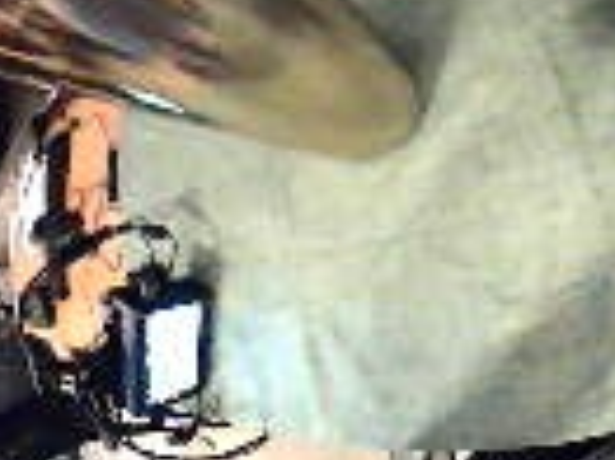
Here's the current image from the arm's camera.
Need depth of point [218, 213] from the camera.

389 mm

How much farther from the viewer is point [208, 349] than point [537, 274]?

186 mm

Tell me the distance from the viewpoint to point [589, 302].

205 mm

